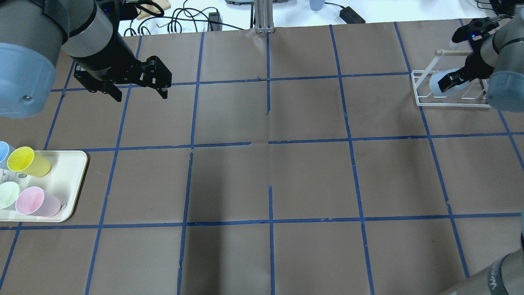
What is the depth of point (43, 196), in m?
0.773
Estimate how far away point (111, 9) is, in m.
0.431
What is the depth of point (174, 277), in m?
0.742
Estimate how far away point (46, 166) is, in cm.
87.1
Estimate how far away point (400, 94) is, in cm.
92.9
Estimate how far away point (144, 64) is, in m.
0.467
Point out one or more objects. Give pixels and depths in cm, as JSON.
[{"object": "black power adapter", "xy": [347, 14], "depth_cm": 116.4}, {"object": "yellow plastic cup", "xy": [24, 160], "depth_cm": 85.8}, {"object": "aluminium frame post", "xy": [264, 11], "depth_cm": 97.7}, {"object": "blue cup on desk", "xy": [316, 5], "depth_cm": 119.1}, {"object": "pink plastic cup", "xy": [34, 200], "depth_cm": 79.9}, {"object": "white wire cup rack", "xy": [440, 53], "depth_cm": 77.8}]
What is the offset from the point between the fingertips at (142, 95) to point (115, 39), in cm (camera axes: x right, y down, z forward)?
2.9, -5.0, -15.8
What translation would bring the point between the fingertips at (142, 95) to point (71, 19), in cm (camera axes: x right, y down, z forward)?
1.3, -4.7, -22.9
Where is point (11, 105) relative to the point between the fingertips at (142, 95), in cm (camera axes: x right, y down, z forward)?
0.5, 6.4, -29.9
